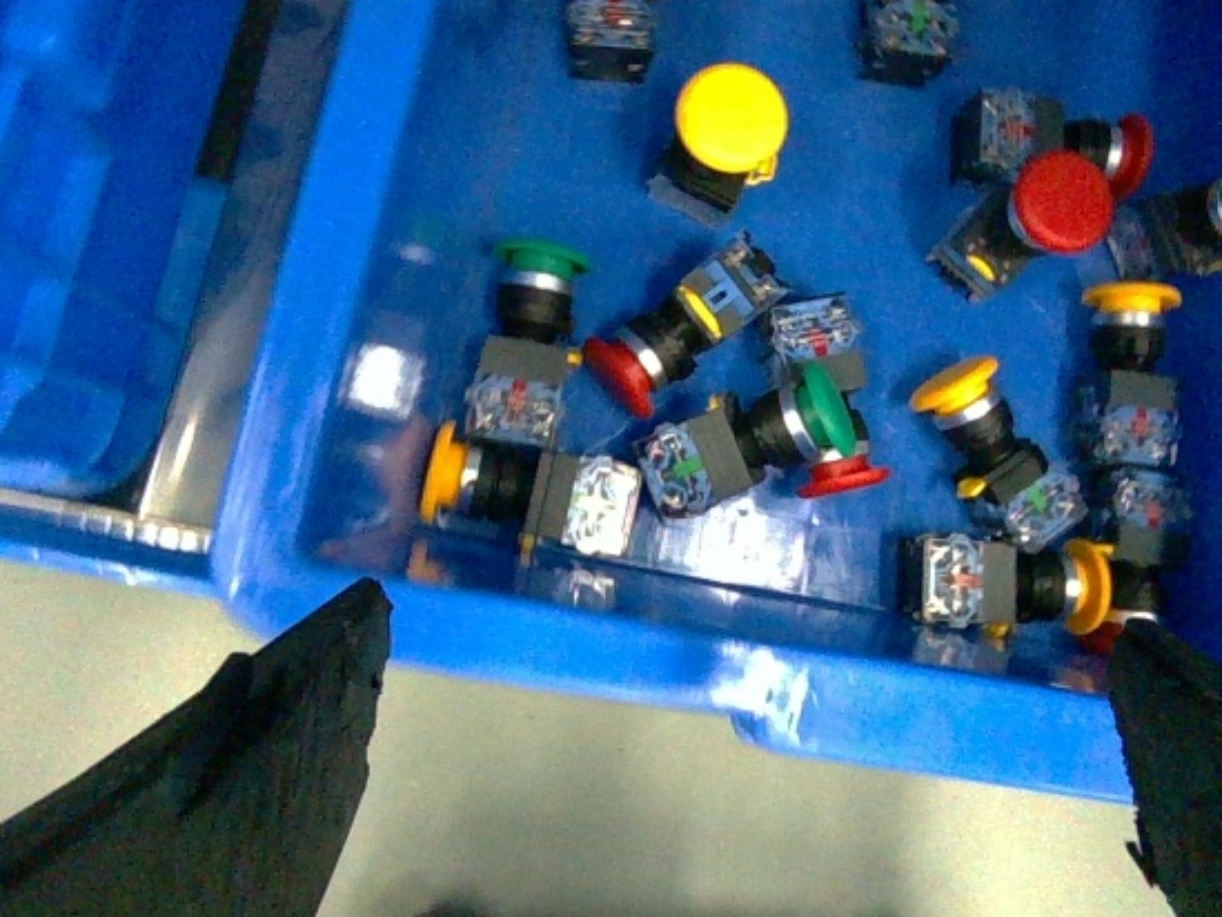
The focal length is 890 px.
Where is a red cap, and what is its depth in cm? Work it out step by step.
Pixel: (1065, 205)
Edge pixels: (1011, 202), (1114, 202)
Size in pixels = 1114 − 1011 = 103 px
Real size ≈ 3.9 cm
Depth = focal length × real size ÷ size in pixels = 890 × 3.9 ÷ 103 = 33.7 cm
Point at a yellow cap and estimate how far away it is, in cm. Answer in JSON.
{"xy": [733, 116], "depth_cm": 31.0}
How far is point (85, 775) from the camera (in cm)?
6.9
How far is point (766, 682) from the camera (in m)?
0.176
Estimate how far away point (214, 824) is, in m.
0.069
